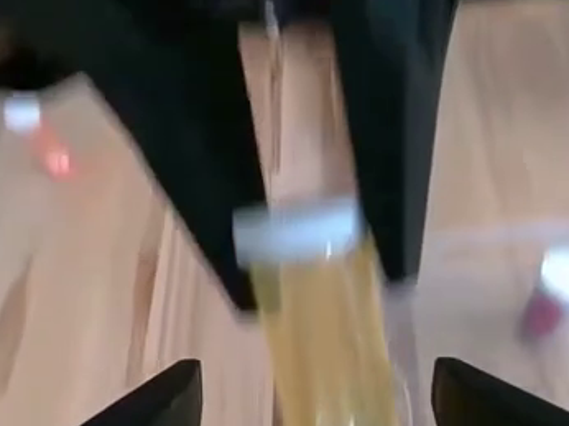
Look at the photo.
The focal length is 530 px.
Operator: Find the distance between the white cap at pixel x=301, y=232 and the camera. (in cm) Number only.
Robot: 9.5
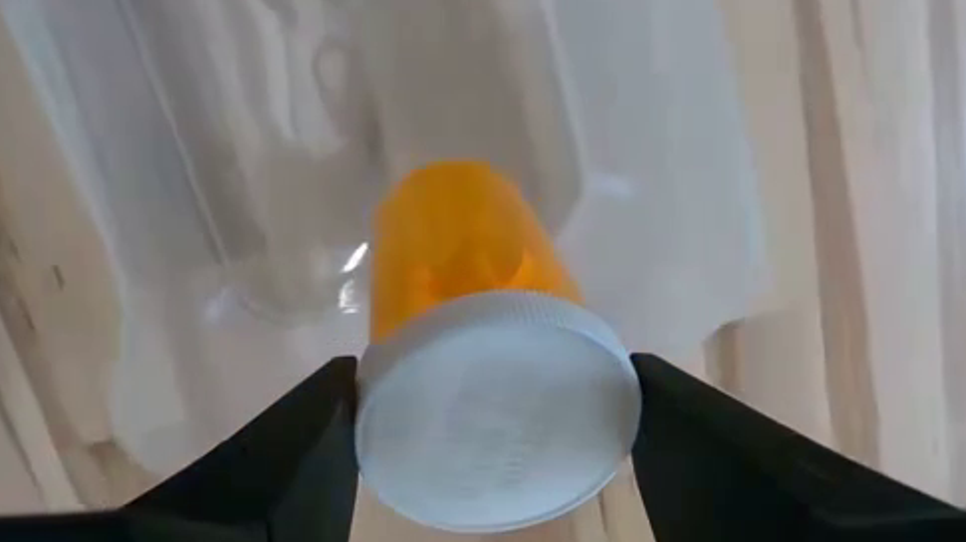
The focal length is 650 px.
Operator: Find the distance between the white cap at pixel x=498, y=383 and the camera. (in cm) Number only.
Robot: 9.3
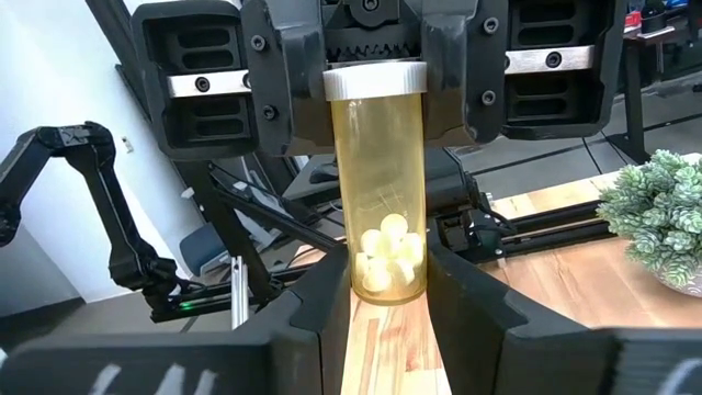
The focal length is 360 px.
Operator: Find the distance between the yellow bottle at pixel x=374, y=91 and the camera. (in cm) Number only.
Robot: 8.5
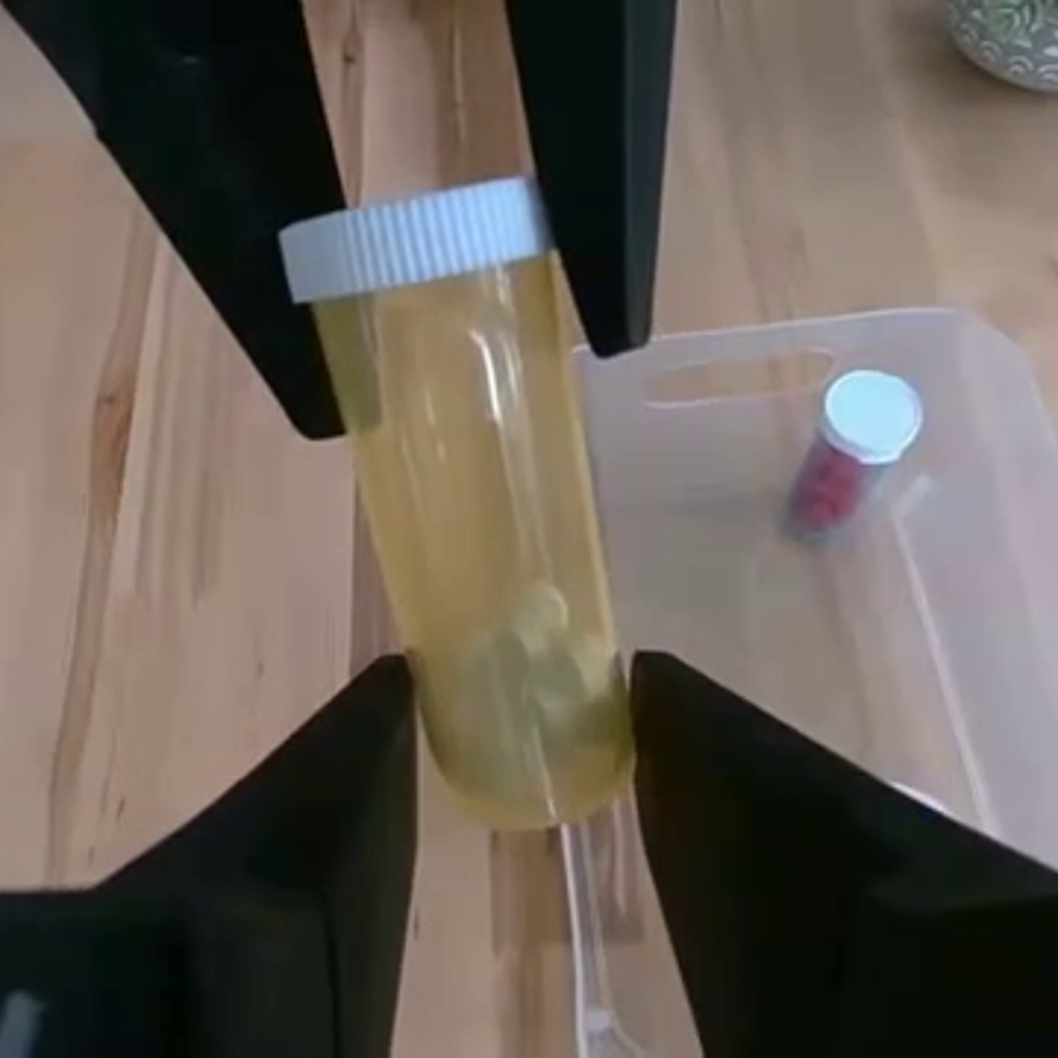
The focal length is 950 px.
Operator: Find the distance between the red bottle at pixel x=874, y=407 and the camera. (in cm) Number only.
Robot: 26.7
